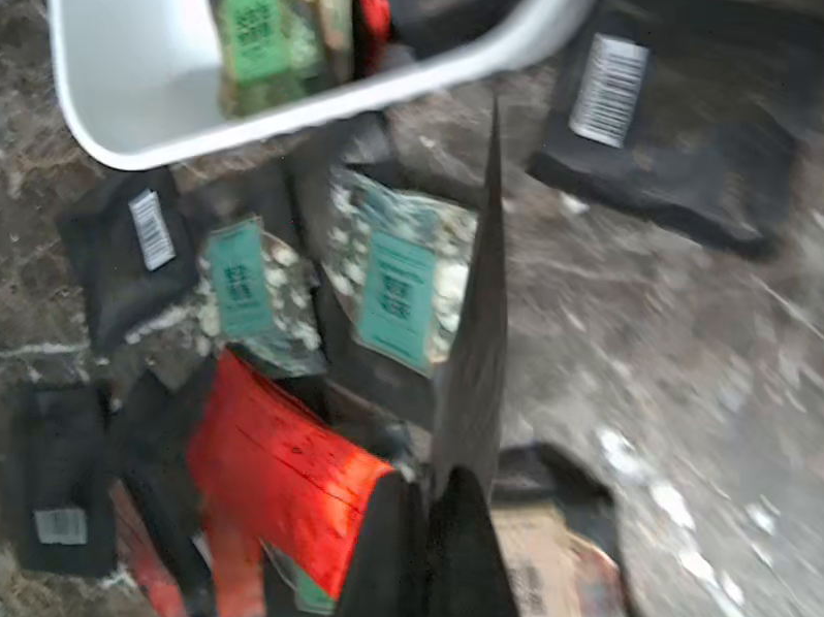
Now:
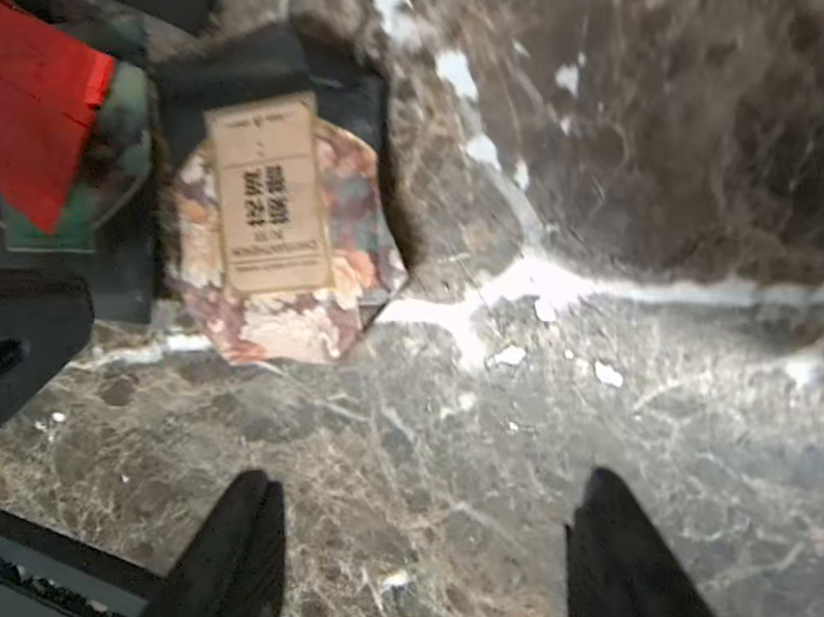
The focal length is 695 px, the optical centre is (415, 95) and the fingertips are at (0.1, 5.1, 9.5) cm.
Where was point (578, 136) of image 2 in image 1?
[777, 568]
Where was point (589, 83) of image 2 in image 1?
[781, 527]
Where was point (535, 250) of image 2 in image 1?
out of view
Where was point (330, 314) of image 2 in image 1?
out of view
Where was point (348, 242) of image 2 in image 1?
out of view
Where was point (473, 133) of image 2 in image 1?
[690, 553]
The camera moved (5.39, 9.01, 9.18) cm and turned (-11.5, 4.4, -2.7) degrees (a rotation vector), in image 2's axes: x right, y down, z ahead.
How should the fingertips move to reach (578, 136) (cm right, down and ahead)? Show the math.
In image 1: (777, 568)
Lens distortion: small, but non-square pixels can throw off triangulation
Depth ≈ 16.3 cm
Right of the camera = (x − centre x) × depth / focal length = (578 − 415) × 16.3 / 695 = 3.8 cm
Down from the camera = (y − centre y) × depth / focal length = (136 − 95) × 16.3 / 695 = 1.0 cm
Offset = (right, down, depth) − fingertips = (3.8, 1.0, 16.3) − (0.1, 5.1, 9.5) = (3.7, -4.1, 6.8) cm
Between the fingers? no
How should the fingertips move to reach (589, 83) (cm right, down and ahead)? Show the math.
In image 1: (781, 527)
Lens distortion: small, but non-square pixels can throw off triangulation
Depth ≈ 16.2 cm
Right of the camera = (x − centre x) × depth / focal length = (589 − 415) × 16.2 / 695 = 4.1 cm
Down from the camera = (y − centre y) × depth / focal length = (83 − 95) × 16.2 / 695 = -0.3 cm
Offset = (right, down, depth) − fingertips = (4.1, -0.3, 16.2) − (0.1, 5.1, 9.5) = (4.0, -5.4, 6.7) cm
Between the fingers? no
